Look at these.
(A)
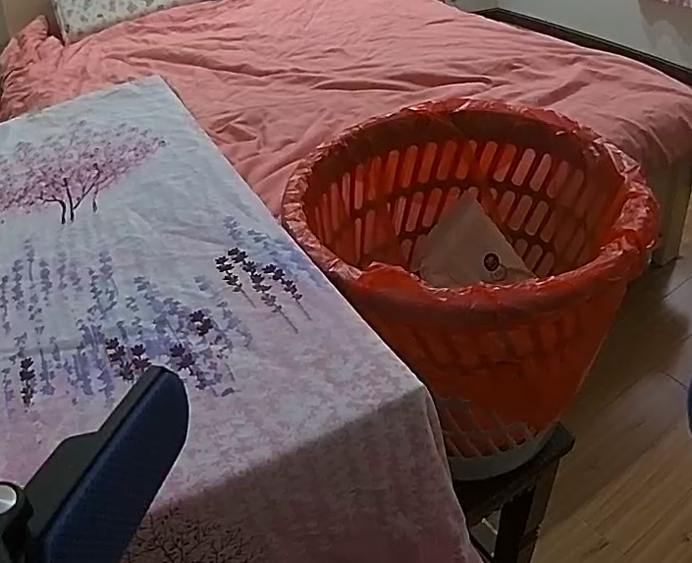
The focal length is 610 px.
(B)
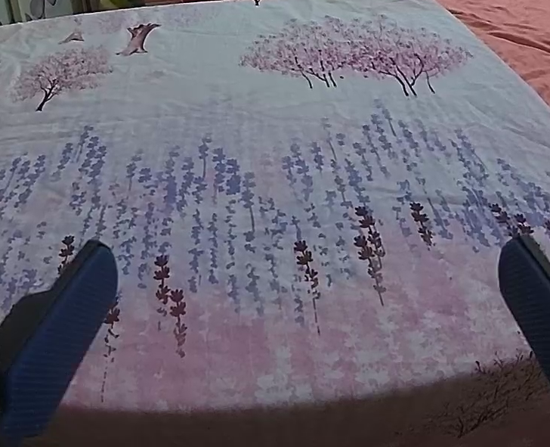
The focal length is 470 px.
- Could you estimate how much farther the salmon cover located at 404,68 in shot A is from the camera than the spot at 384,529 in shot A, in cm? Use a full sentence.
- Along the optical axis, the salmon cover located at 404,68 in shot A is offset behind the spot at 384,529 in shot A by 104.8 cm.
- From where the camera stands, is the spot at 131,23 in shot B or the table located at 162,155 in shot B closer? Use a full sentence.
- Comparing the spot at 131,23 in shot B with the table located at 162,155 in shot B, the nearer to the camera is the table located at 162,155 in shot B.
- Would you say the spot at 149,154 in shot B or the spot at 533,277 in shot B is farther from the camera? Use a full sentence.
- Looking at the spot at 149,154 in shot B and the spot at 533,277 in shot B, the one further back is the spot at 149,154 in shot B.
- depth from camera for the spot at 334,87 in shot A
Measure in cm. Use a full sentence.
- Measured from the camera, the spot at 334,87 in shot A is 130.6 cm away.
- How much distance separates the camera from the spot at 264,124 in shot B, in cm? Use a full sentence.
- Seen from the camera, the spot at 264,124 in shot B lies at a depth of 38.2 cm.
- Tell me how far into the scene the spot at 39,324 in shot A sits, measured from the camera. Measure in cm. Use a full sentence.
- The camera is separated from the spot at 39,324 in shot A by 33.9 cm.
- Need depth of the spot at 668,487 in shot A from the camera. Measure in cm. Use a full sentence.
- Relative to the camera, the spot at 668,487 in shot A sits at a depth of 91.0 cm.
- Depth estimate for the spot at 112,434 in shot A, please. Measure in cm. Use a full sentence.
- In camera coordinates, the spot at 112,434 in shot A has a depth of 9.0 cm.
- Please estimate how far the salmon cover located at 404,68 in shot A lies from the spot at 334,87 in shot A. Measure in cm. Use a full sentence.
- The 3D distance between the salmon cover located at 404,68 in shot A and the spot at 334,87 in shot A comes to 17.9 cm.
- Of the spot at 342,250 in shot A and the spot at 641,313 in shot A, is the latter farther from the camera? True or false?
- True
